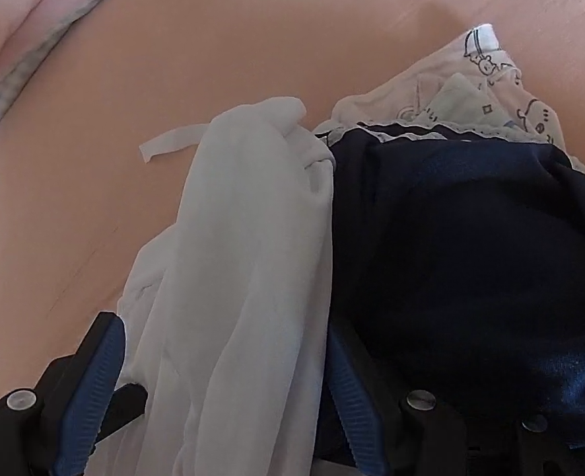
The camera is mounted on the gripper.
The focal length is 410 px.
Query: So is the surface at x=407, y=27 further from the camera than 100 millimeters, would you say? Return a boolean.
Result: True
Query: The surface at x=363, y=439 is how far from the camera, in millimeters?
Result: 79 millimeters.
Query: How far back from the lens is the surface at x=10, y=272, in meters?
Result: 0.393 meters.
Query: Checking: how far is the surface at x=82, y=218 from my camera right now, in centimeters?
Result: 33.5 centimeters.
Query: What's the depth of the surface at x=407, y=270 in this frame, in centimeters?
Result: 10.6 centimeters.
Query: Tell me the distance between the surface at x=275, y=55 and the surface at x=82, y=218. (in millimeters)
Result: 222 millimeters.
